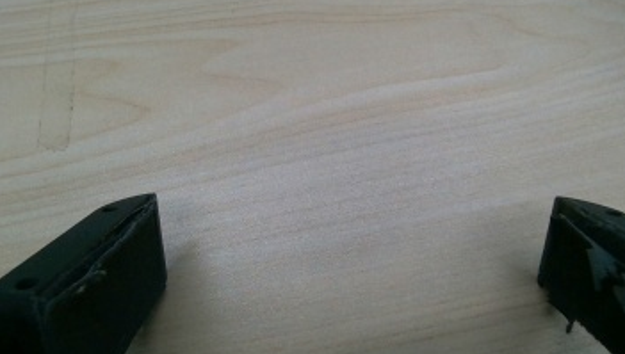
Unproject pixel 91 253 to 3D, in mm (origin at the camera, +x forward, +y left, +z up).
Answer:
(65, 37, -13)

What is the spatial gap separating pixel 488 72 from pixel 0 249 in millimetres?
152

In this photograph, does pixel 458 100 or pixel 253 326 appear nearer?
pixel 253 326

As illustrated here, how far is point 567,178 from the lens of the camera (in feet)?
0.356

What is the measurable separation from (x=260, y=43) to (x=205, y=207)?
61 millimetres

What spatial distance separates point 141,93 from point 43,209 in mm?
44

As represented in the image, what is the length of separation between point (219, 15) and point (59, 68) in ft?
0.184

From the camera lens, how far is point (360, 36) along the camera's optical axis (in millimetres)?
134

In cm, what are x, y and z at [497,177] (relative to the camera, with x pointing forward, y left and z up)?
(10.9, -5.3, 0.0)

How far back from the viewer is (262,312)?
9.3cm

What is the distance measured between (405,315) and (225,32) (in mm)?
108

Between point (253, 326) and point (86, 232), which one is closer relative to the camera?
point (86, 232)

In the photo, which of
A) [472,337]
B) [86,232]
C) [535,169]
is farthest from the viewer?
[535,169]

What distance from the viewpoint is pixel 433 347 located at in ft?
0.291

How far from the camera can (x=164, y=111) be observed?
0.396 feet

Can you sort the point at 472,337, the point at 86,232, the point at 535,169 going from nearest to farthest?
the point at 86,232, the point at 472,337, the point at 535,169

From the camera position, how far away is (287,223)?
0.339 feet

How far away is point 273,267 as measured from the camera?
9.8 centimetres

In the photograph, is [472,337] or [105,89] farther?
[105,89]

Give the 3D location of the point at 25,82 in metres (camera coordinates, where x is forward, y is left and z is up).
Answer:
(0.127, 0.093, 0.031)

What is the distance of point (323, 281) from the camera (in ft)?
0.315

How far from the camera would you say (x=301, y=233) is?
0.102 meters

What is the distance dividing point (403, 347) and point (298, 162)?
5.6 cm
